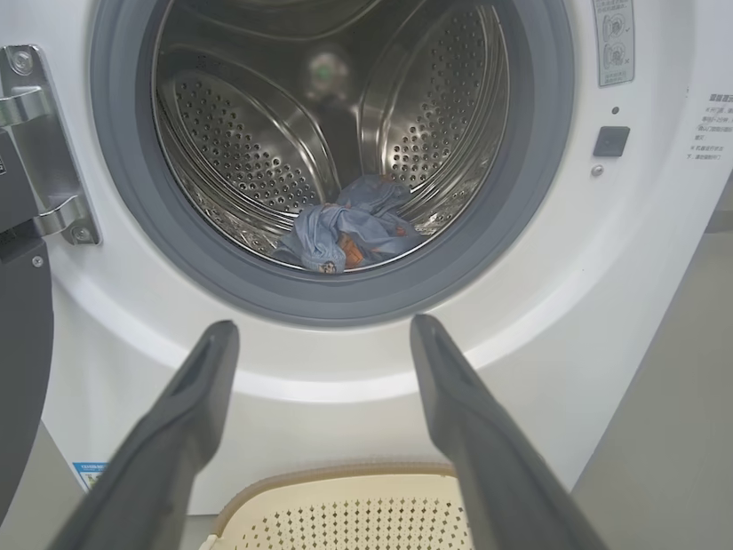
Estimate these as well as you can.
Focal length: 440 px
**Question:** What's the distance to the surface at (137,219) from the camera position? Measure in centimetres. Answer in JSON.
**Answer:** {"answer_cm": 30.2}

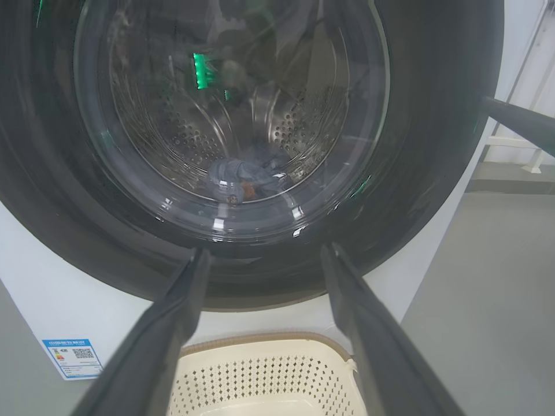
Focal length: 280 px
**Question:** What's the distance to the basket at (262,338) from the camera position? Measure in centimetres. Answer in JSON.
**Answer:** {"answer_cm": 41.0}

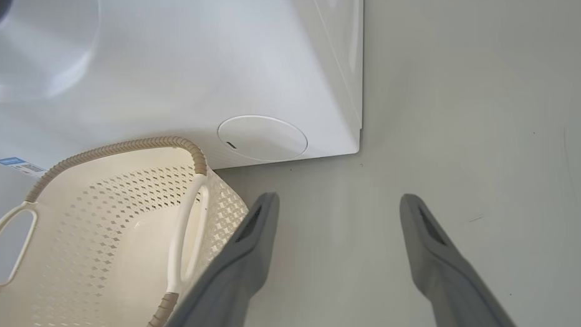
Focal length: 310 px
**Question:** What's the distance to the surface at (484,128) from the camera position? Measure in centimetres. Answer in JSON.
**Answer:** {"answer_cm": 33.6}

